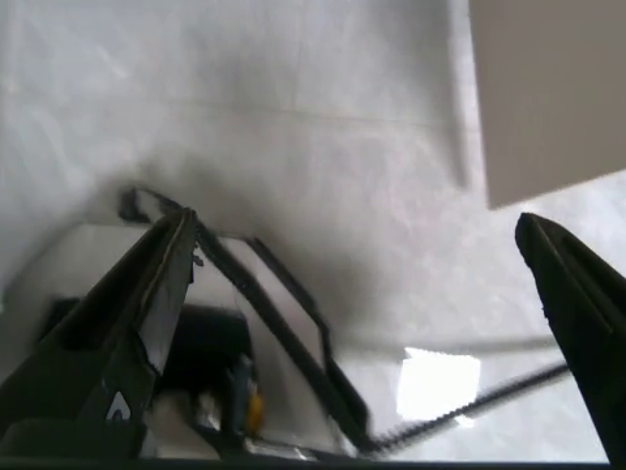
[request] whether pixel (x=20, y=189) is farther from the viewer than pixel (x=260, y=392)
[reply] Yes.
[request] I wonder if pixel (x=312, y=217) is further away from the camera than pixel (x=625, y=65).
[reply] Yes.
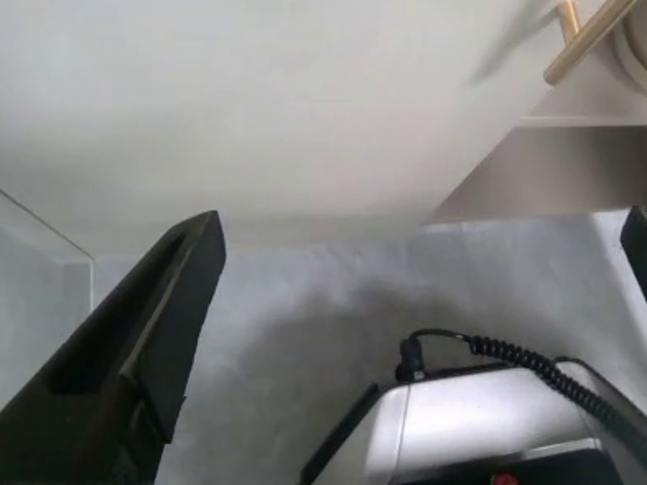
[request] whether pixel (x=601, y=296) is farther from the viewer than pixel (x=112, y=32)
[reply] Yes.
[request] I wonder if pixel (x=390, y=372) is further away from the camera than pixel (x=125, y=12).
[reply] Yes.
